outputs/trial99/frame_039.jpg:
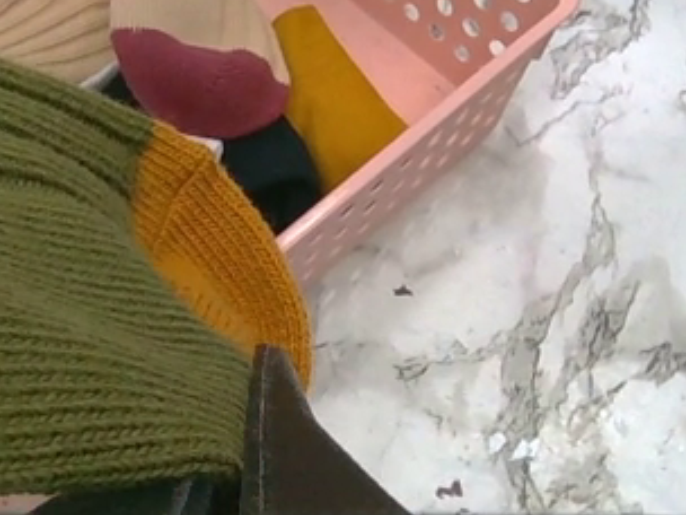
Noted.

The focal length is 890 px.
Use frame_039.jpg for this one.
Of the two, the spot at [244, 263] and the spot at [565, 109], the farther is the spot at [565, 109].
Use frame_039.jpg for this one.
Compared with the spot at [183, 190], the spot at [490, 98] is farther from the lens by 0.179 metres.
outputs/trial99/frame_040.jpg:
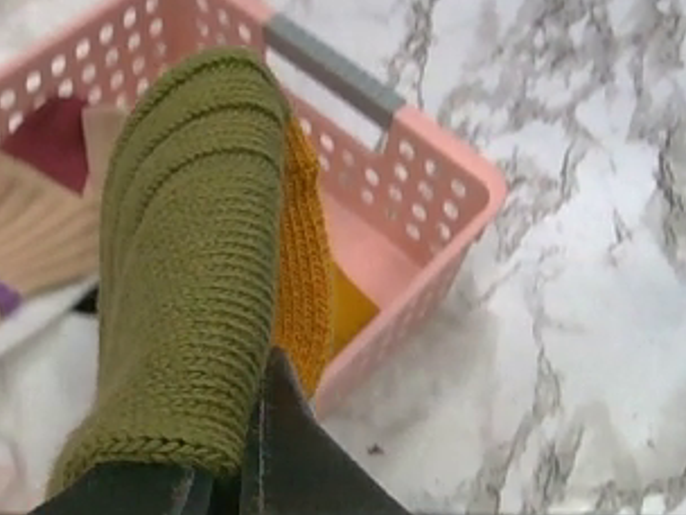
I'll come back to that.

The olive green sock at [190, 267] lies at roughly 0.105 metres from the camera.
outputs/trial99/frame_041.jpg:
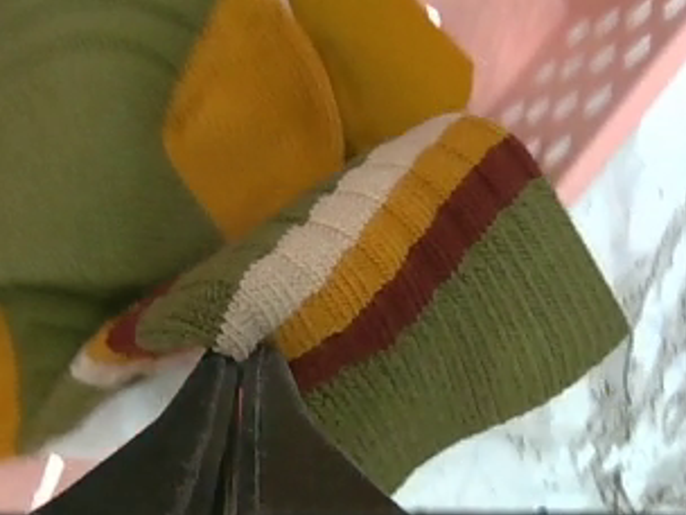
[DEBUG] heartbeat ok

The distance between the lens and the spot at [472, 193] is 0.148 metres.
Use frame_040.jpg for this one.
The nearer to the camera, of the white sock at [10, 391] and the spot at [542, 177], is the white sock at [10, 391].
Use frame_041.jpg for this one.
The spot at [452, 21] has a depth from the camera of 0.267 metres.
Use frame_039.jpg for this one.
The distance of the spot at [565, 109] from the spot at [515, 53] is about 0.105 metres.
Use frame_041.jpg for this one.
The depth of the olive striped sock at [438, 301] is 0.144 metres.
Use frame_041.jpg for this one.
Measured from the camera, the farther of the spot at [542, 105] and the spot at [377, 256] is the spot at [542, 105].
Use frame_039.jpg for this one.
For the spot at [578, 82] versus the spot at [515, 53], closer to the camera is the spot at [515, 53].
